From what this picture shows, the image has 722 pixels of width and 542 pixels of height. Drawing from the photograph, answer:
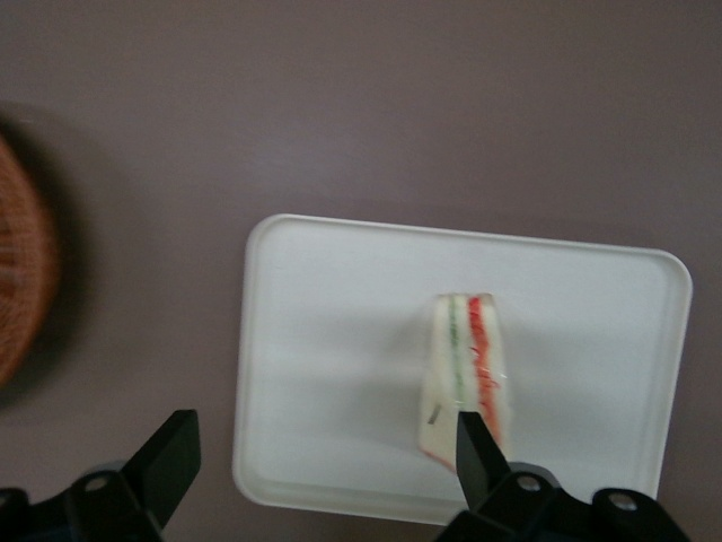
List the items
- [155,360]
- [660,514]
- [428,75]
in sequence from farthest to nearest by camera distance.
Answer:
[155,360], [428,75], [660,514]

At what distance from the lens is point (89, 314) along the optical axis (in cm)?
39.8

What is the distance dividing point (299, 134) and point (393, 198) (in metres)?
0.098

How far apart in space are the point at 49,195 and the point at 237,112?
18.6 centimetres

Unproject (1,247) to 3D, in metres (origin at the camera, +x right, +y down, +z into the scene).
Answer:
(-0.310, -0.025, 0.372)

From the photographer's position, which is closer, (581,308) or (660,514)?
(660,514)

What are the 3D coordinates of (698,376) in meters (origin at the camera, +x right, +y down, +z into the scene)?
(0.293, 0.087, 0.381)

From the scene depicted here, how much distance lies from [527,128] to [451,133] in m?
0.064

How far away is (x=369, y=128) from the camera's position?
0.375 metres

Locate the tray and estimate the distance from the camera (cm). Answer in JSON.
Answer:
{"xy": [326, 305], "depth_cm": 38.8}

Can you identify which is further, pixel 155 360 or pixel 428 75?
pixel 155 360

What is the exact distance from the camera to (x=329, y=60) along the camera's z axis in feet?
1.217

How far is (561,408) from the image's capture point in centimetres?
38.7

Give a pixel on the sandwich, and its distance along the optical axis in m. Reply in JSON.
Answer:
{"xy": [469, 361], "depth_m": 0.366}

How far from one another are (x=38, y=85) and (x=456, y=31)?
0.365 m

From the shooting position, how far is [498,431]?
37.0 centimetres

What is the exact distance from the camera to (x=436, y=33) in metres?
0.365

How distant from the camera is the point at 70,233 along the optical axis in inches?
15.41

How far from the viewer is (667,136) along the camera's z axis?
0.365 meters
